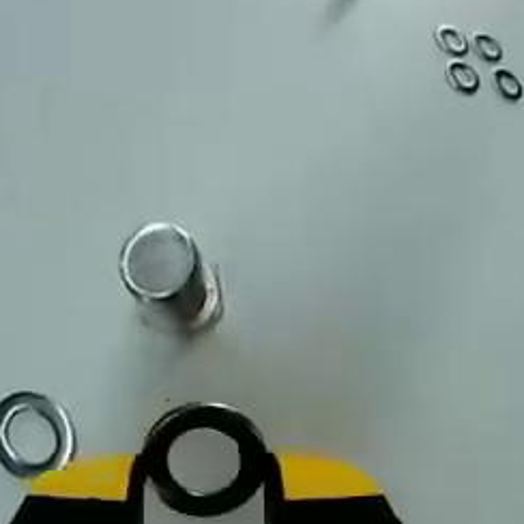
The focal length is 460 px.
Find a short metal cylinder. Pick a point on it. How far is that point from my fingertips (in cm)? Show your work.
Where the fingertips would meet: at (188, 430), depth ≈ 12.4 cm
Short metal cylinder: at (162, 267), depth ≈ 10.4 cm
Ahead = object depth − fingertip depth = 10.4 − 12.4 = -2.0 cm
Right of the fingertips ≈ -0.6 cm
Down from the fingertips ≈ -4.7 cm
Distance = √(ahead² + right² + down²) = √((-2.0)² + (-0.6)² + (-4.7)²) = 5.1 cm
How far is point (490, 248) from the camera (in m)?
0.169
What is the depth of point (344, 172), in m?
0.179
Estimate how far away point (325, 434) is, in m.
0.157
